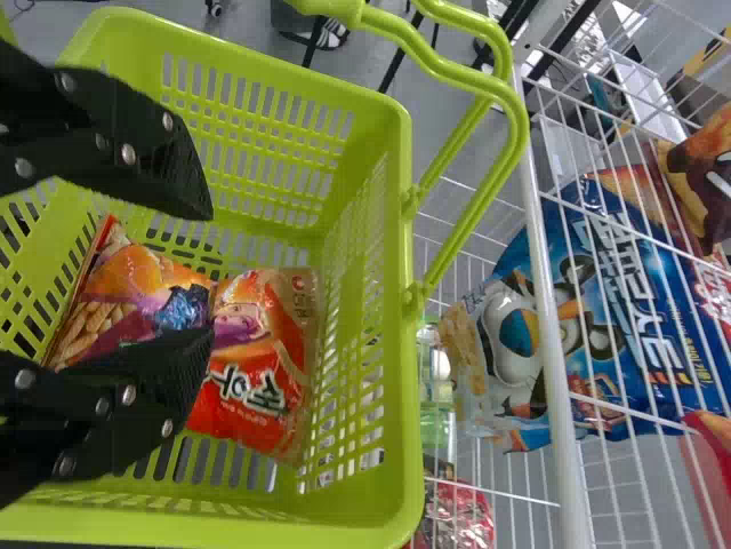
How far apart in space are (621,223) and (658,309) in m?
0.090

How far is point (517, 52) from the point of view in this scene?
16.92 inches

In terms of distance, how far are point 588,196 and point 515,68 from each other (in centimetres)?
14.9

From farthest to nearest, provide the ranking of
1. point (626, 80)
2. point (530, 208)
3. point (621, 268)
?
point (626, 80), point (621, 268), point (530, 208)

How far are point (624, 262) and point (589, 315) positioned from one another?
60mm

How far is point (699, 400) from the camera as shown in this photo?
36.9 cm

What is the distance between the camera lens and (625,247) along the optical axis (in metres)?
0.430

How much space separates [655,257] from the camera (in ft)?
1.367

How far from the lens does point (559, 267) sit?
470mm

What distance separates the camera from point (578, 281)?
1.477ft

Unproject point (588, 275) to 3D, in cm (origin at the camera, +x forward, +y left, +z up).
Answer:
(44.5, -21.7, -0.3)

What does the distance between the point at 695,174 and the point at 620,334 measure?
0.531 feet

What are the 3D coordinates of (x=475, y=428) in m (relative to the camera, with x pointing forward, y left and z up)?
(0.513, -0.120, -0.179)

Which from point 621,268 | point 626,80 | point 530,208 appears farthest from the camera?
point 626,80

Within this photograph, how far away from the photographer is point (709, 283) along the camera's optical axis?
1.329 feet

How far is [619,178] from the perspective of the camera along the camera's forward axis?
464mm

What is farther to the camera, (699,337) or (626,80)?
(626,80)

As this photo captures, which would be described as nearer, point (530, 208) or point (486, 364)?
point (530, 208)

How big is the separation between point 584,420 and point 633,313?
0.107 metres

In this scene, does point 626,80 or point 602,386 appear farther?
point 626,80

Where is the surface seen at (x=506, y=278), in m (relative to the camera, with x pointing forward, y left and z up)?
(0.522, -0.158, -0.008)

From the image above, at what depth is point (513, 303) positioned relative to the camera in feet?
1.627

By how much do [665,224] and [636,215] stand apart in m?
0.026
